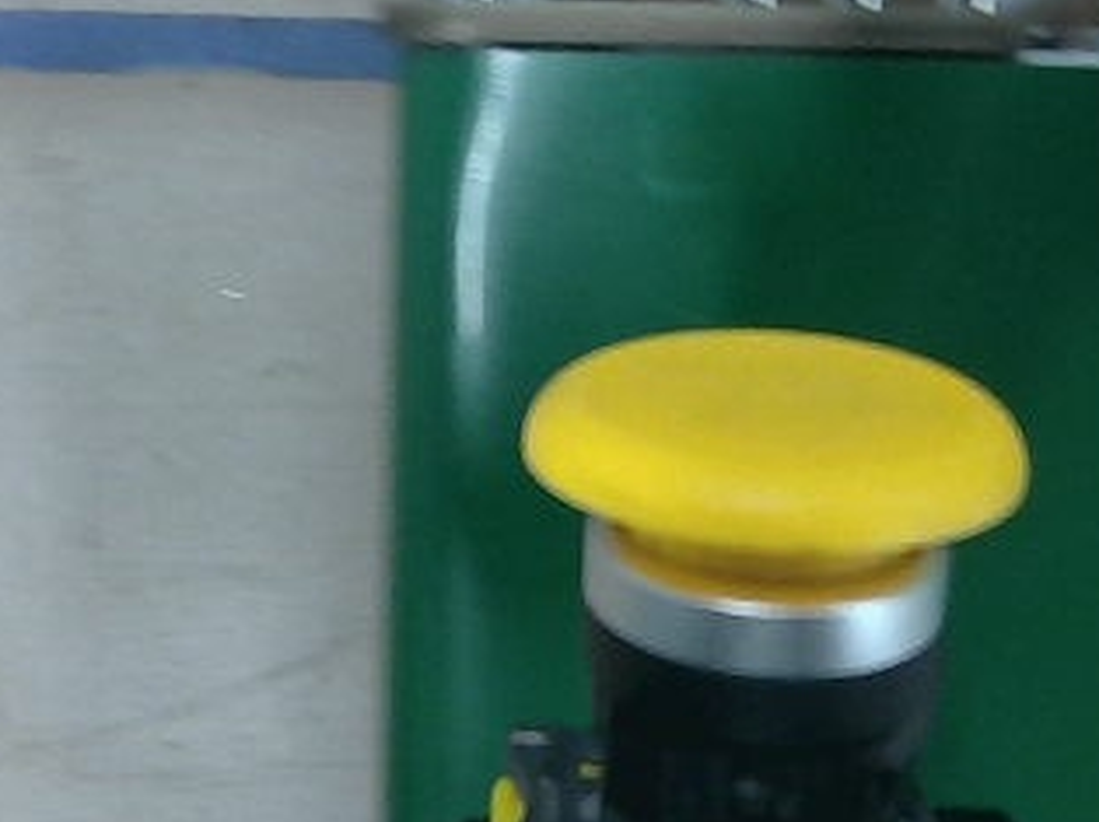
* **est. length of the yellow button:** 4.0 cm
